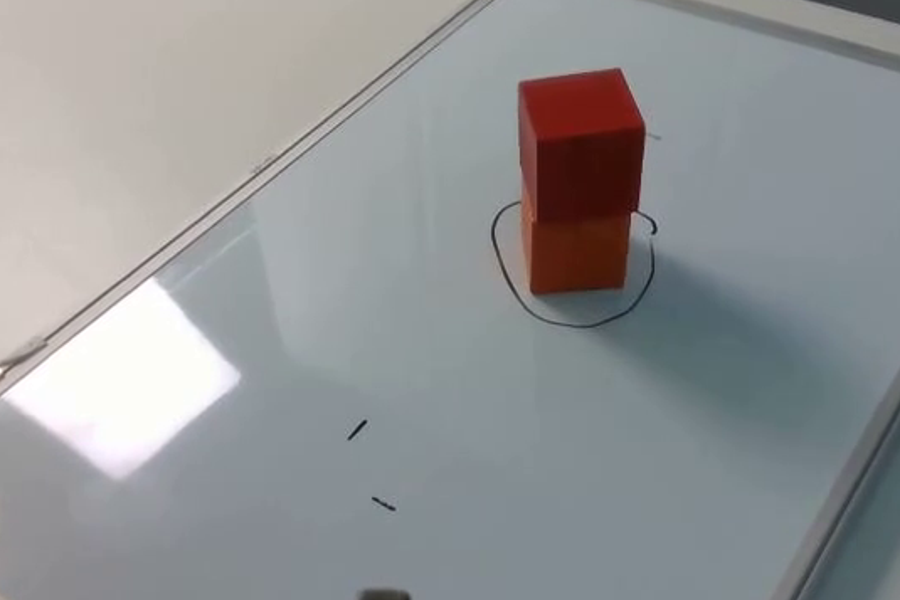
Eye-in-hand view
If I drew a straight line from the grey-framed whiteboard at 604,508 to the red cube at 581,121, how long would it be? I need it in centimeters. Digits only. 17.4
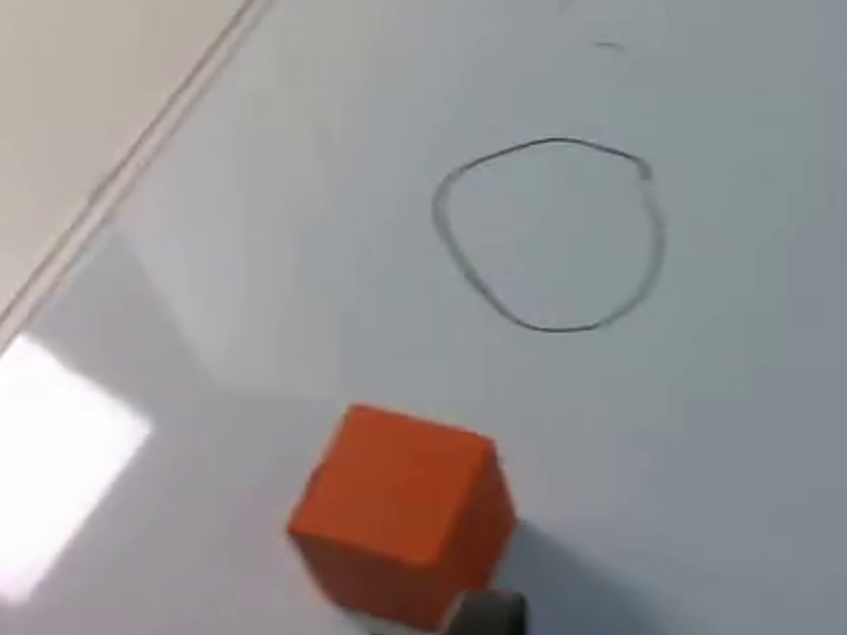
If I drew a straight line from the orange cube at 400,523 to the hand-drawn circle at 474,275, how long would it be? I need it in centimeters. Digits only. 15.2
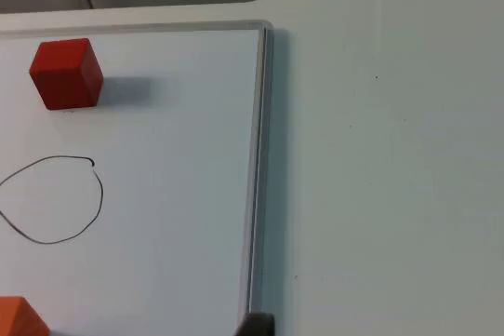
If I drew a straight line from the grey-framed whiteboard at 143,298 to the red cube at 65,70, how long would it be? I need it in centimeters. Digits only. 25.1
